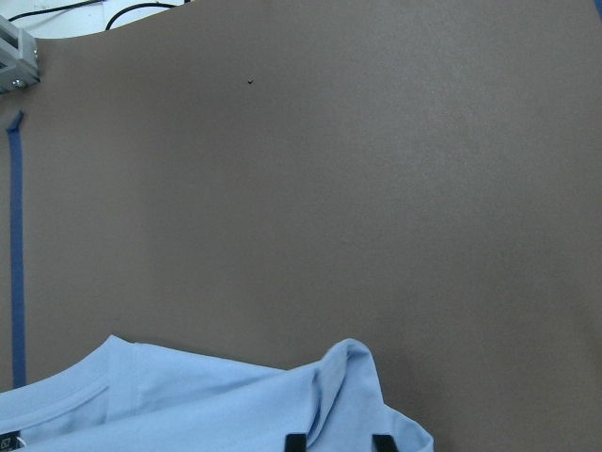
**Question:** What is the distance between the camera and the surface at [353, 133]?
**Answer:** 26.8 cm.

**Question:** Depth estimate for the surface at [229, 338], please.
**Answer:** 25.5 cm.

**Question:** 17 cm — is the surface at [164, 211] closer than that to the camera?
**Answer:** No.

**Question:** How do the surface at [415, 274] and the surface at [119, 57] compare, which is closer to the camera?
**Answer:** The surface at [415, 274].

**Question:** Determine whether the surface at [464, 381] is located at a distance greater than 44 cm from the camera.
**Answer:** No.

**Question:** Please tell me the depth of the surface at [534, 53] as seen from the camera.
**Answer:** 25.4 cm.

